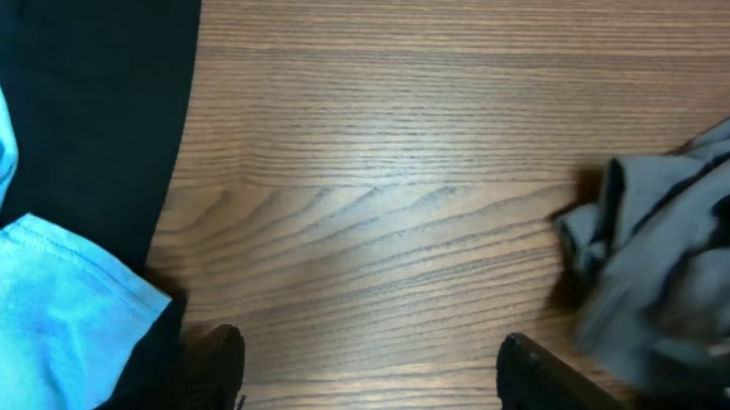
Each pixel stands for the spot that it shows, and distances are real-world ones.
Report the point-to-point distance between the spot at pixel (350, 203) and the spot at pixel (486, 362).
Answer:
144 mm
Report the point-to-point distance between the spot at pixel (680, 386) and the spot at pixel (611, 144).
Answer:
163 mm
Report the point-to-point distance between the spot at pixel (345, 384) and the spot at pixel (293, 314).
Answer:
57 mm
